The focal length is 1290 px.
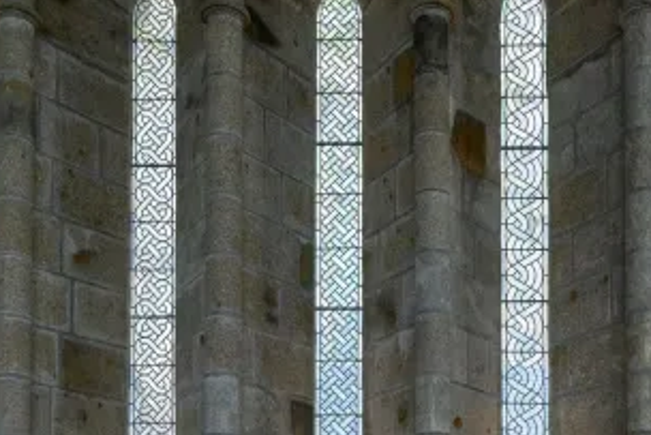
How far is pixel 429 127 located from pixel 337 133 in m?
1.14

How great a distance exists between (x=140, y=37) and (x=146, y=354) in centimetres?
252

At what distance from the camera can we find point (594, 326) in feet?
31.1

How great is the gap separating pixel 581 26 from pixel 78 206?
4.08 m

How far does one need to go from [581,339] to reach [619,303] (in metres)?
0.46

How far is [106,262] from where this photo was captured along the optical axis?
391 inches

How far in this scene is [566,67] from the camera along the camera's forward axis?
999 cm

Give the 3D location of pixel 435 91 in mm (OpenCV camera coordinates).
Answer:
(794, -907, 9313)

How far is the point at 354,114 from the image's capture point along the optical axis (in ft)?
33.5

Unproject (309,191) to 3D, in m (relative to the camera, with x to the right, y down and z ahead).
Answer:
(-0.12, -0.20, 10.09)

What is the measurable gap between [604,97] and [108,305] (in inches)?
160

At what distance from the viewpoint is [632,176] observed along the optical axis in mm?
9151

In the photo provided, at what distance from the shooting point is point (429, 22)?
942cm

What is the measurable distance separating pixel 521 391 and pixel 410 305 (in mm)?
1103

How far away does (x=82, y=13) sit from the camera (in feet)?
33.4

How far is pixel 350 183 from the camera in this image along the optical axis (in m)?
10.1

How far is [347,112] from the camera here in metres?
10.2

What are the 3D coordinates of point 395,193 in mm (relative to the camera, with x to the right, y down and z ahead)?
(528, -178, 9789)
